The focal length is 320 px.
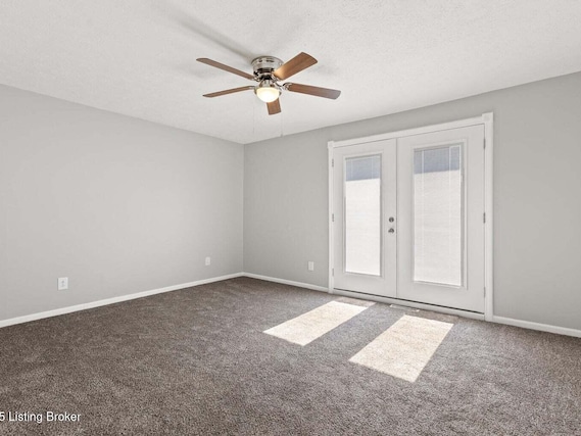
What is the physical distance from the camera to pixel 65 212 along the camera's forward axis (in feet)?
11.7

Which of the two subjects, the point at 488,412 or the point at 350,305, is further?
the point at 350,305

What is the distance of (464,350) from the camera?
2.55 meters

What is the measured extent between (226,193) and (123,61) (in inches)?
112

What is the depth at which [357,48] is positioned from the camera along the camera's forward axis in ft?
7.99

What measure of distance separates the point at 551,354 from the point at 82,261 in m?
4.64

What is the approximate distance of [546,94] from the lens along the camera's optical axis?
2916mm

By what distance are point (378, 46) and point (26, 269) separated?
12.9ft

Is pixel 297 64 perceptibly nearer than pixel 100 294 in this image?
Yes

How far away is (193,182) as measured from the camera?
4.87 m

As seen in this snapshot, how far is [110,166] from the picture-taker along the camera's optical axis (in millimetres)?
3944

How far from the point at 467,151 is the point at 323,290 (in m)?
2.54

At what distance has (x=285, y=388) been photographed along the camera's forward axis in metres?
2.00

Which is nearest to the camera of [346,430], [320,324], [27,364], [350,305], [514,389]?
[346,430]

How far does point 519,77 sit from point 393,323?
8.52 feet

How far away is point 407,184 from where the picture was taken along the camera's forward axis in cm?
376

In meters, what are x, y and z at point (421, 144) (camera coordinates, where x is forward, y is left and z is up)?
(3.67, -1.52, 0.85)

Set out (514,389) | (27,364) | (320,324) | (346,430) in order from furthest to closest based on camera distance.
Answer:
(320,324), (27,364), (514,389), (346,430)

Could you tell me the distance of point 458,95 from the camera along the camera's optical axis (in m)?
3.34

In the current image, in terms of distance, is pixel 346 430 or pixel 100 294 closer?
pixel 346 430

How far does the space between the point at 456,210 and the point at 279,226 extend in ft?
8.52

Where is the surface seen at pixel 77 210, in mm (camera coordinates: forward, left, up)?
(3654, 2430, 81)

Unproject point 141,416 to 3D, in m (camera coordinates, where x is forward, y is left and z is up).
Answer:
(1.73, 0.80, -1.07)
